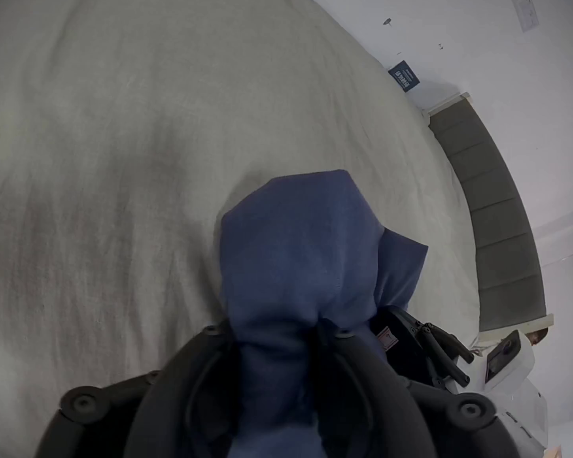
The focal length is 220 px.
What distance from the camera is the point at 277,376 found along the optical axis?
85 mm

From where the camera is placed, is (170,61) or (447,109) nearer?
(170,61)

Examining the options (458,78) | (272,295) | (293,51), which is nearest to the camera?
(272,295)

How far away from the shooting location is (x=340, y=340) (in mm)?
82

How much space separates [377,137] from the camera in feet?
1.055

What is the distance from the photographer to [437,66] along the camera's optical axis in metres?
0.790

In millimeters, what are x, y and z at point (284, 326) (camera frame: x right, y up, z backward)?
(-1, -43, -94)

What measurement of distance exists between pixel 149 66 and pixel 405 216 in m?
0.351

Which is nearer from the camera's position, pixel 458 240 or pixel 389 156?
pixel 389 156

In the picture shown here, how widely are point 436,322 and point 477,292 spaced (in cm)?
52.3

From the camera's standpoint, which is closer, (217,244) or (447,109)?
(217,244)

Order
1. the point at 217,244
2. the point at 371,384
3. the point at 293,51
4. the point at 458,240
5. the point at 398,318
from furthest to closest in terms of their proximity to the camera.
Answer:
the point at 458,240
the point at 293,51
the point at 398,318
the point at 217,244
the point at 371,384

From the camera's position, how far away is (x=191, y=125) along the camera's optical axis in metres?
0.119

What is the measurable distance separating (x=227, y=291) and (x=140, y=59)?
15.8 centimetres

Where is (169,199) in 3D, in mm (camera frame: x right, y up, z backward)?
(-59, 14, -102)

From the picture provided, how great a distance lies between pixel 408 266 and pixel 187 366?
18.1 centimetres

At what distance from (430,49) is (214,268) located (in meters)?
1.308

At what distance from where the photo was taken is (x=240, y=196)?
0.130 metres

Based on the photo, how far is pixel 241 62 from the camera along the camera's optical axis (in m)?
0.164

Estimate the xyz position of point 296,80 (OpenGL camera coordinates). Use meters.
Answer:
(0.012, 0.164, -0.214)

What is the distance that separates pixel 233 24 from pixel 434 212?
0.509 m

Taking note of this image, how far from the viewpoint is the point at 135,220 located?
8.9cm

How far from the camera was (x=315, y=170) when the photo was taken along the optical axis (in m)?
0.187
